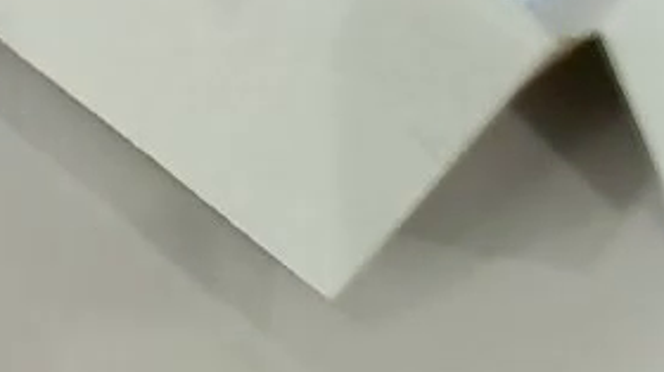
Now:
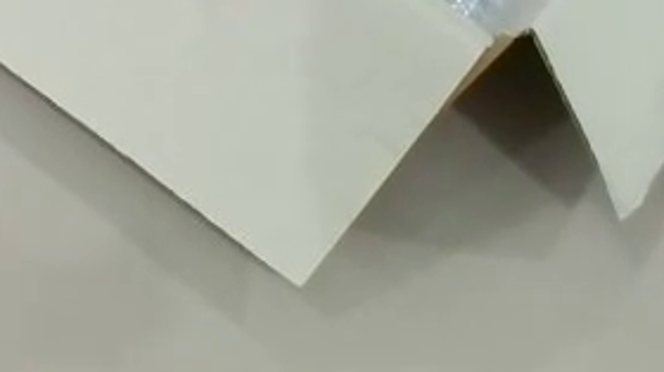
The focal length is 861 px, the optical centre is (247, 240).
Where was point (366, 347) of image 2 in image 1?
[400, 359]
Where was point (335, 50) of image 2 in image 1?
[379, 45]
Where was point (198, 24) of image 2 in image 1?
[227, 11]
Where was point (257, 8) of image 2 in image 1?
out of view
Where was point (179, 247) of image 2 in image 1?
[203, 248]
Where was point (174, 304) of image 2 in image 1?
[196, 309]
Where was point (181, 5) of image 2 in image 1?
out of view
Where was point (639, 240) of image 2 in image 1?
out of view
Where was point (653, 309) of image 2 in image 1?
out of view
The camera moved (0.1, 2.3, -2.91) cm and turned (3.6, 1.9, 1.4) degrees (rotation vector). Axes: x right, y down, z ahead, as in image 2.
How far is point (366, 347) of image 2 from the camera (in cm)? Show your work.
Match in image 1: (400, 359)
Lens distortion: small
Without the rotation = (400, 359) rotated by (-3.6, -1.9, -1.4) degrees = (376, 410)
Shift in y = 410 - 347 = 63 px
Pixels from centre = 410 - 240 = 170 px
Depth = (focal length * move down - pixels from centre * move ahead) / shift = (861 * 2.3 - 170 * (-2.91)) / 63 = (1980.3 - (-494.7)) / 63 = 2475 / 63 = 39.3 cm
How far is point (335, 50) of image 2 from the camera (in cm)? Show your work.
Match in image 1: (379, 45)
Lens distortion: small
Without the rotation = (379, 45) rotated by (-3.6, -1.9, -1.4) degrees = (344, 99)
Shift in y = 99 - 50 = 49 px
Pixels from centre = 99 - 240 = -141 px
Depth = (focal length * move down - pixels from centre * move ahead) / shift = (861 * 2.3 - (-141) * (-2.91)) / 49 = (1980.3 - 410.31) / 49 = 1569.99 / 49 = 32.0 cm
